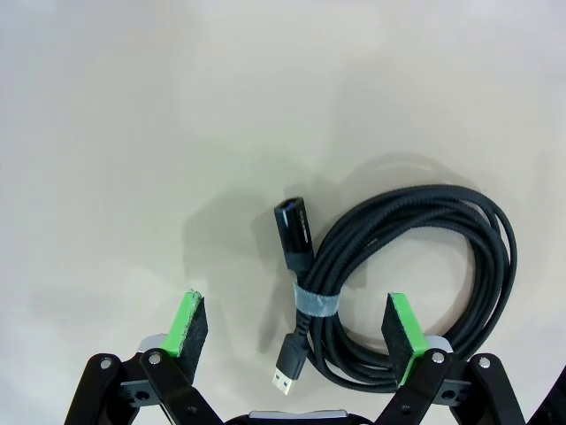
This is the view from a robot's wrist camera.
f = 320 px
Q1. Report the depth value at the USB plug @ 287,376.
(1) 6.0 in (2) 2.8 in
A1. 1

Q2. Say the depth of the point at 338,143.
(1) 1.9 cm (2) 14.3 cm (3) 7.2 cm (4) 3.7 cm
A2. 2

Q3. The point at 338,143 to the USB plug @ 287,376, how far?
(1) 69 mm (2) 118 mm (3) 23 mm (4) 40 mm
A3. 2

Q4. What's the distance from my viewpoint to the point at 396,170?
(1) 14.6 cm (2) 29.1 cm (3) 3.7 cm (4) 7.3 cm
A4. 1

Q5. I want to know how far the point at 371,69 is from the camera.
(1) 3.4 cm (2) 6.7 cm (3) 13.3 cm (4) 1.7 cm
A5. 3

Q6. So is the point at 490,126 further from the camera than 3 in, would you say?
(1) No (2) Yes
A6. 2

